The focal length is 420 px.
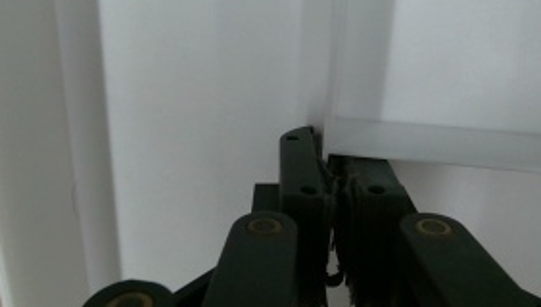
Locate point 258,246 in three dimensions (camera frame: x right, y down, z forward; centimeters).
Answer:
(-0.2, 1.5, 6.6)

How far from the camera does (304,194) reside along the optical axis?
76 mm

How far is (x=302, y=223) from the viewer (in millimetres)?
77

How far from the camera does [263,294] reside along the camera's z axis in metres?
0.056

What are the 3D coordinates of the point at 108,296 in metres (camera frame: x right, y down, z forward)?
(-0.022, 0.020, 0.059)

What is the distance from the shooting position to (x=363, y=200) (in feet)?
0.243

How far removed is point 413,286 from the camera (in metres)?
0.062

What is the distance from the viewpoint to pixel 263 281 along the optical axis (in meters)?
0.058

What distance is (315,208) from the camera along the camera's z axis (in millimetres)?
75

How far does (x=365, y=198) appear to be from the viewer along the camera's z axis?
0.243 ft

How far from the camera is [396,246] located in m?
0.070

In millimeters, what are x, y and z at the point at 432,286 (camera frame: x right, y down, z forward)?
(22, 18, 56)
